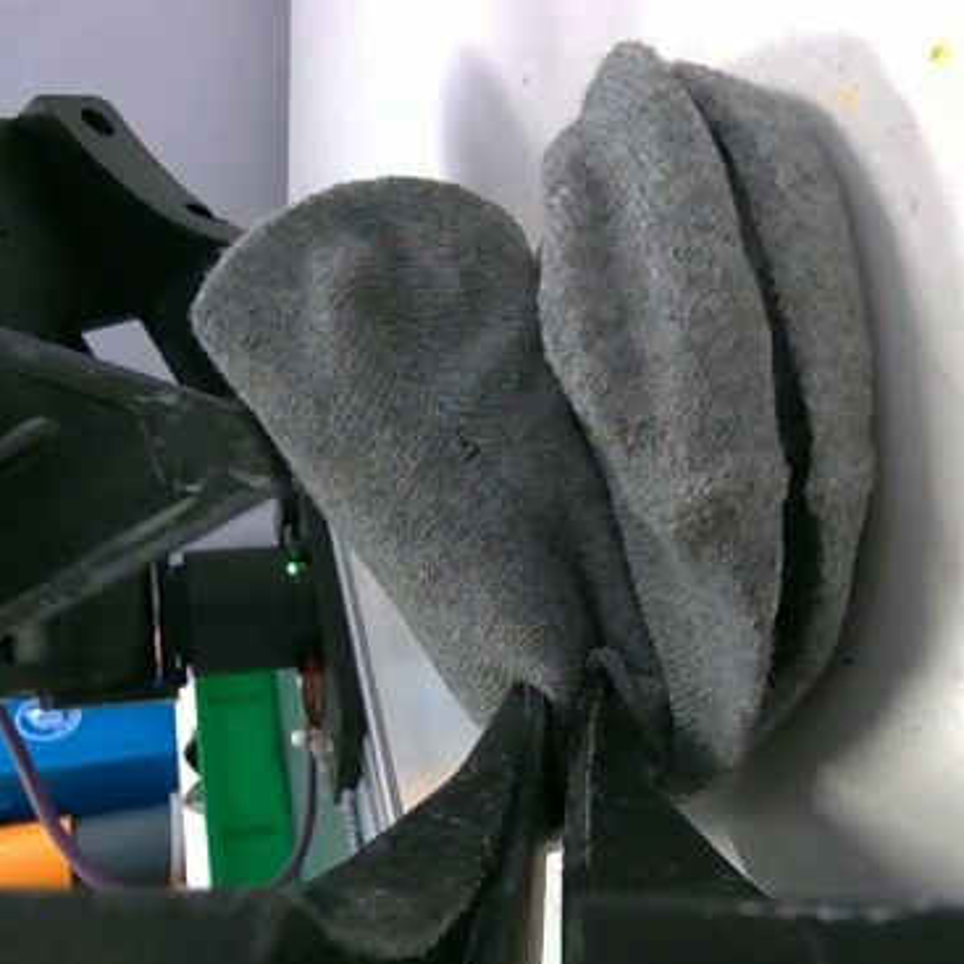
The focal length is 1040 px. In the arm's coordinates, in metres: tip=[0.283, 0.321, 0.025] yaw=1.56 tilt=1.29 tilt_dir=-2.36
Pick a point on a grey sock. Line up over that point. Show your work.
Grey sock: at (371, 321)
Where the gripper would land: (570, 706)
Error right in the image ~ -0.003 m
Error up in the image ~ 0.054 m
Image right, in the arm's axes = (cos(yaw), sin(yaw)) = (cos(1.56), sin(1.56)) = (0.011, 1.000)
Image up, in the arm's axes = (-sin(yaw), cos(yaw)) = (-1.000, 0.011)
Move = error right * image right + error up * image up = -0.003 * (0.011, 1.000) + 0.054 * (-1.000, 0.011) = (-0.054, -0.002) m
Goal = tip + move = (0.283, 0.321) + (-0.054, -0.002) = (0.229, 0.319) m
Length of the move = sqrt((-0.054)**2 + (-0.002)**2) = 0.054 m
Lined up already (within 0.02 m)? 0.054 >= 0.02, so no
